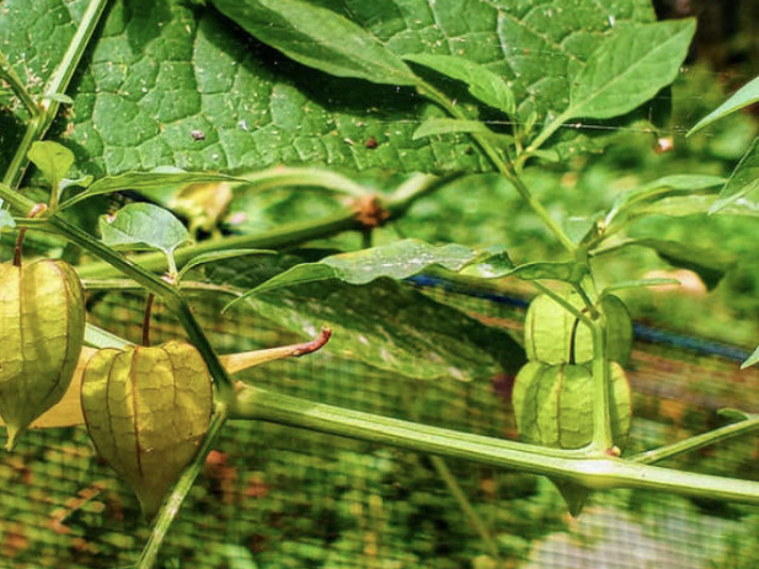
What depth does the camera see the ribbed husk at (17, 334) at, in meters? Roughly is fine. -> 0.29 m
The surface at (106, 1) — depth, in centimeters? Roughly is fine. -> 43 cm
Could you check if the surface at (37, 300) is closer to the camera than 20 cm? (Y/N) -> N
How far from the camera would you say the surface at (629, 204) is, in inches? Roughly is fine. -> 16 in
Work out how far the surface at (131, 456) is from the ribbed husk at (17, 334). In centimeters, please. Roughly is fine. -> 4 cm
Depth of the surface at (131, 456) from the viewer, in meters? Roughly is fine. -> 0.32 m
